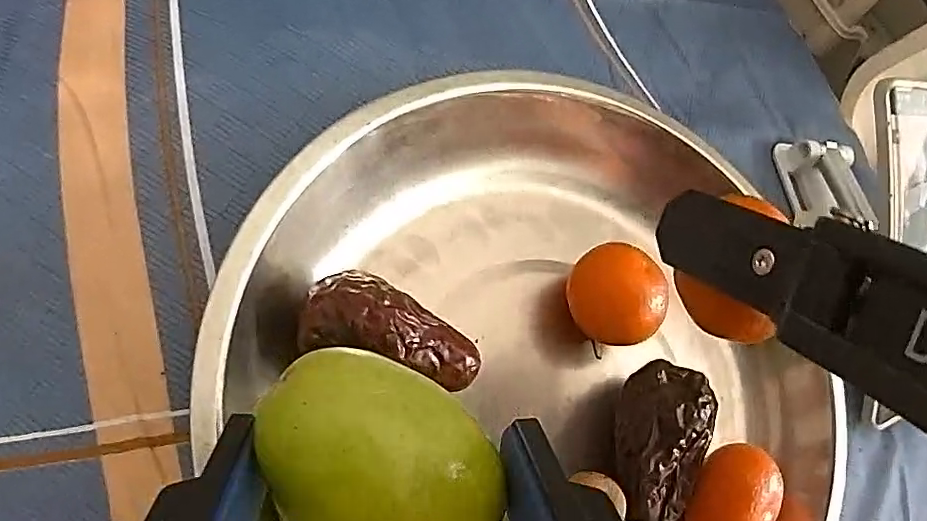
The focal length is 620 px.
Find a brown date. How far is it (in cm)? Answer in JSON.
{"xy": [387, 327], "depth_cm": 17.0}
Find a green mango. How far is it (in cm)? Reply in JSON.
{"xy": [379, 465], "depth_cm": 9.1}
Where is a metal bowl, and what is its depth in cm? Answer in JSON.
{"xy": [467, 155], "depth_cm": 21.3}
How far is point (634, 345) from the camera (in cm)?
21.5
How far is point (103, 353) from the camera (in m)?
0.176
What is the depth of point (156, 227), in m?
0.191
